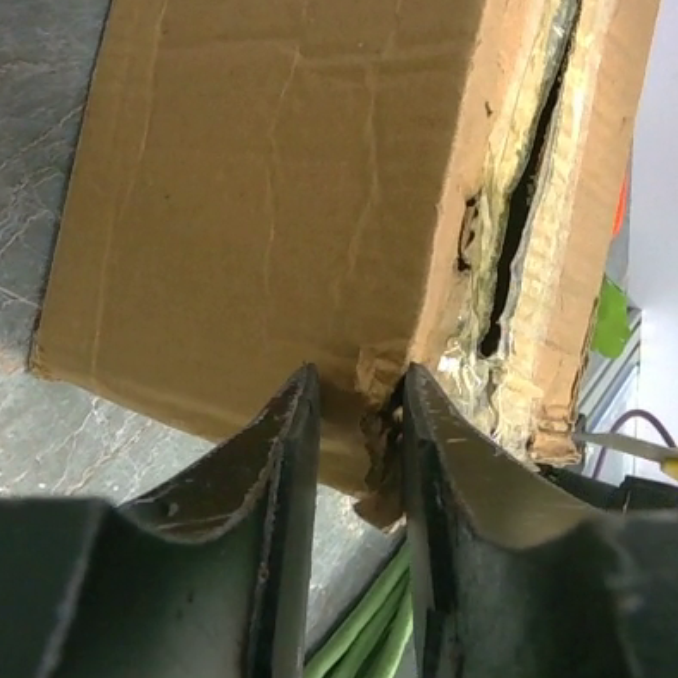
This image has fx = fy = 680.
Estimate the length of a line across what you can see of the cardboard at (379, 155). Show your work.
Actual span ≈ 17.0 cm
Edge pixels: (92, 94), (614, 206)
Span in the image = √((614 − 92)² + (206 − 94)²) = 534 px
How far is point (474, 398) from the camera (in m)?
0.170
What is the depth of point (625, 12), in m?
0.207
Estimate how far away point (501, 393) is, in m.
0.183
